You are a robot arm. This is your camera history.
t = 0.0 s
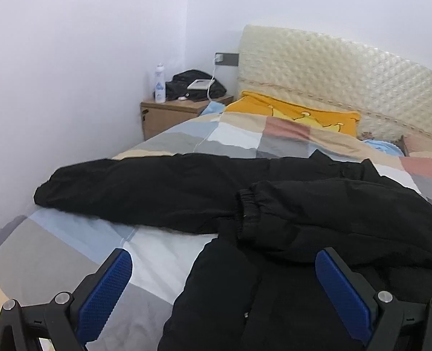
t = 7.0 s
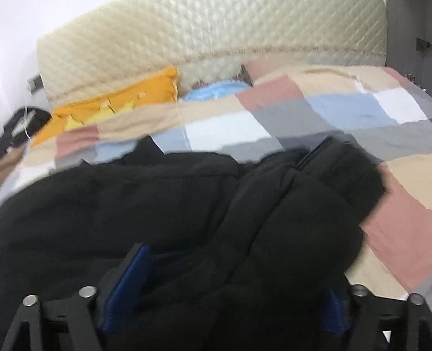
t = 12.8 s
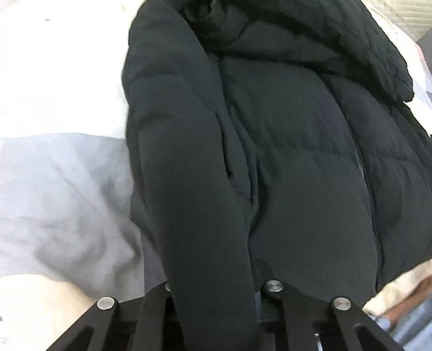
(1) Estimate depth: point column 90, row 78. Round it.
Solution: 0.22 m.
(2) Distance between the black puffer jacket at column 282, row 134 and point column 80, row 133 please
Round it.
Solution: Around 0.20 m.
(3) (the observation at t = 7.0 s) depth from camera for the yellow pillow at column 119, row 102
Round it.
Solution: Approximately 0.70 m.
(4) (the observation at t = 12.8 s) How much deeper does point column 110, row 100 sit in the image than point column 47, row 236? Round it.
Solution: I'd say 0.06 m.
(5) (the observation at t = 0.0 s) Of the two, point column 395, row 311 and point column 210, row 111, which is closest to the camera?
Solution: It looks like point column 395, row 311 is nearer.
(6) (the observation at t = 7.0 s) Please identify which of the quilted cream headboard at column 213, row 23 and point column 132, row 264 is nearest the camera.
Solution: Point column 132, row 264 is the nearer one.
